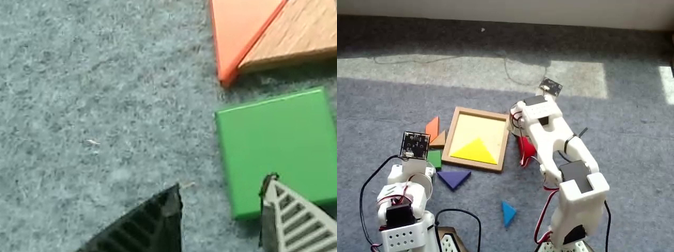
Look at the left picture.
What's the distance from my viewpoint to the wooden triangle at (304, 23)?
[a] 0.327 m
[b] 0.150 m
b
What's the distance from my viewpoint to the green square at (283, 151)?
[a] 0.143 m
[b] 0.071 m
a
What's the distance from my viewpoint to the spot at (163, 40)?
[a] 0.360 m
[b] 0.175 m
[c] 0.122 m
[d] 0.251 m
b
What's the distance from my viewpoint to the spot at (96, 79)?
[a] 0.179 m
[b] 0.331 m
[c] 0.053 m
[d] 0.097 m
a
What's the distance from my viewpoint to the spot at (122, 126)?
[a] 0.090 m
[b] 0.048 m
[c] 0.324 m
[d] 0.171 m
d
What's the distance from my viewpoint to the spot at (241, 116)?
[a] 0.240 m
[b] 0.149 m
b
